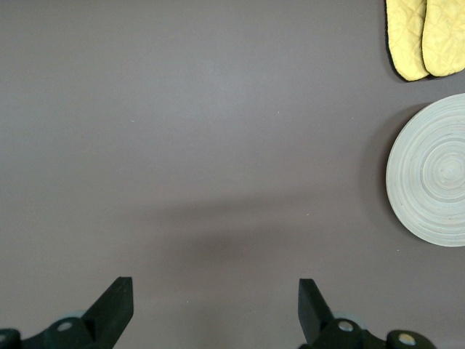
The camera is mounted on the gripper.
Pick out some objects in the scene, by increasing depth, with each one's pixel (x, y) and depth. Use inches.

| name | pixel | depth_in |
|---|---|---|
| yellow oven mitt | [443, 38] | 19.4 |
| yellow oven mitt | [405, 18] | 19.8 |
| round white plate | [426, 169] | 21.4 |

